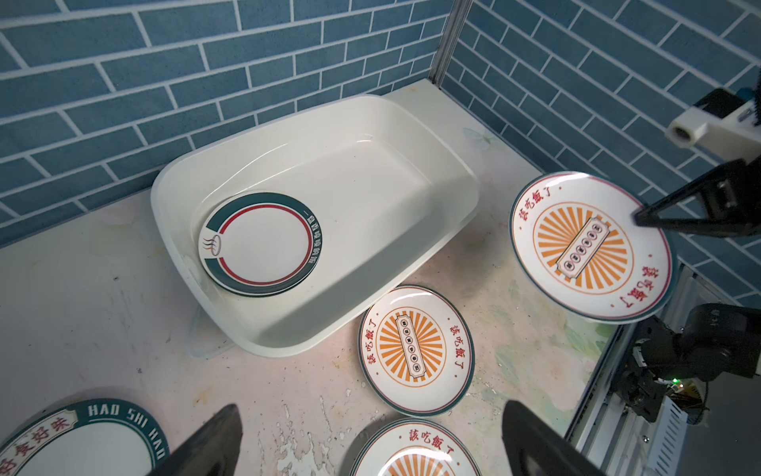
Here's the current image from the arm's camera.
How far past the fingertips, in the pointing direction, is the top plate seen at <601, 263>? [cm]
about 20.6 cm
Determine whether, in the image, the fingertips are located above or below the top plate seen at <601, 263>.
below
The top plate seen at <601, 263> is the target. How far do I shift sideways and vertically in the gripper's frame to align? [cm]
26.7 cm right, 5.1 cm down
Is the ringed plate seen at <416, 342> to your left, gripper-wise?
no
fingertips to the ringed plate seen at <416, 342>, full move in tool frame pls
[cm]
7.6 cm right, 20.6 cm down, 25.6 cm forward
